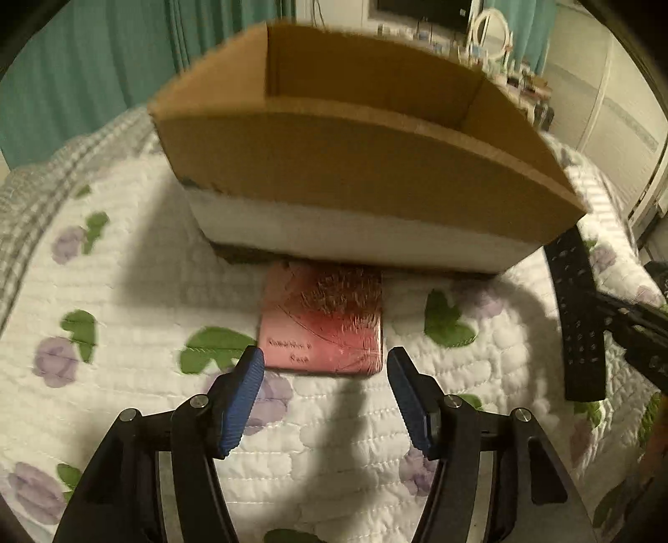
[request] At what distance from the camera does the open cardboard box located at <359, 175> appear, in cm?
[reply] 8.5
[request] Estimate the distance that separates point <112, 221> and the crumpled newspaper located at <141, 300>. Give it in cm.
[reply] Not in frame
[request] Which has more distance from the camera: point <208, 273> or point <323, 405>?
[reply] point <208, 273>
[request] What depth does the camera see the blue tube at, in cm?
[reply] Not in this picture
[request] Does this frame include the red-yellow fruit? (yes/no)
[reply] No
